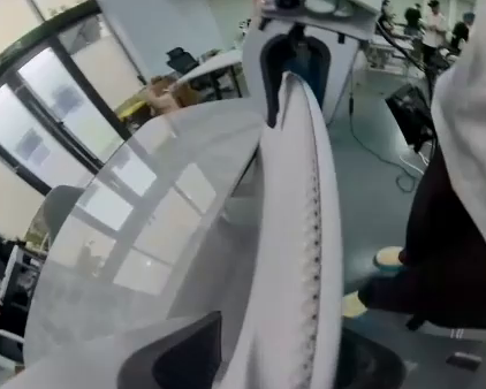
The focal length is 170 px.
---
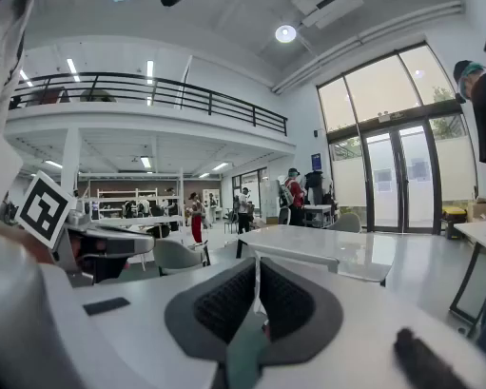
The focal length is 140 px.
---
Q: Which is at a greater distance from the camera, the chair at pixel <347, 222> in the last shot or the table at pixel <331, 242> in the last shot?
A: chair
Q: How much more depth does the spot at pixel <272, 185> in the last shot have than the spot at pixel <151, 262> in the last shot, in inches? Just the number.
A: 97.5
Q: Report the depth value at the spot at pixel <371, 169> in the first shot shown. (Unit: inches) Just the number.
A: 41.6
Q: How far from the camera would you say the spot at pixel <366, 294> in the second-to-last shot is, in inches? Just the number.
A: 21.2
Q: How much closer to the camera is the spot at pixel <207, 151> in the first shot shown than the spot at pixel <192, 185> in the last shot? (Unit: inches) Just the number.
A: 201.0
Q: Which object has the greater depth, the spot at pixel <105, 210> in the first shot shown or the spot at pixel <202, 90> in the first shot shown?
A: spot at pixel <202, 90> in the first shot shown
